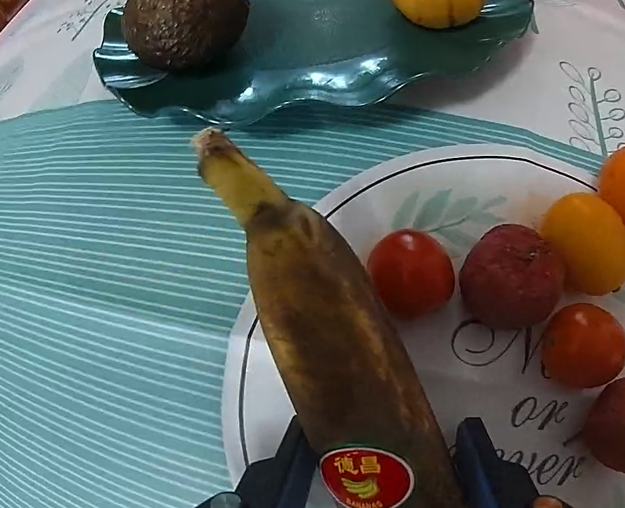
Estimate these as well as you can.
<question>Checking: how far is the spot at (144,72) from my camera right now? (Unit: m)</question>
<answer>0.173 meters</answer>
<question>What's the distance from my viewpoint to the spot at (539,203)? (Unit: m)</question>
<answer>0.140 meters</answer>
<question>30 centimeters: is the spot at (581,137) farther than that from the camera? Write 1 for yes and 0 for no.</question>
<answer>0</answer>
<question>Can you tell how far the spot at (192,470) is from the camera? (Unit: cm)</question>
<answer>12.0 centimeters</answer>
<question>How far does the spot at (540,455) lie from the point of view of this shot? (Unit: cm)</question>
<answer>10.5 centimeters</answer>
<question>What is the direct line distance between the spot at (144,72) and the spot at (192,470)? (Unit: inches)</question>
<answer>6.9 inches</answer>
